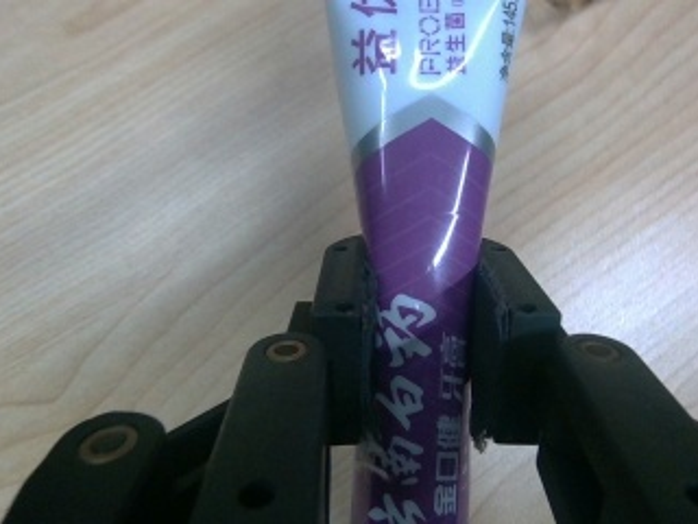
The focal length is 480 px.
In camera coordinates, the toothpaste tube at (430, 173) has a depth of 8.3 centimetres.
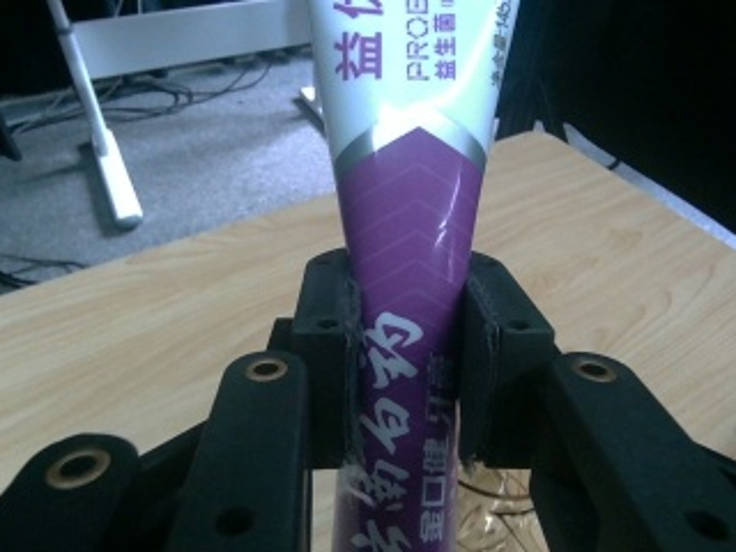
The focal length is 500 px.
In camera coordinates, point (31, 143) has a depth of 160.4 centimetres.
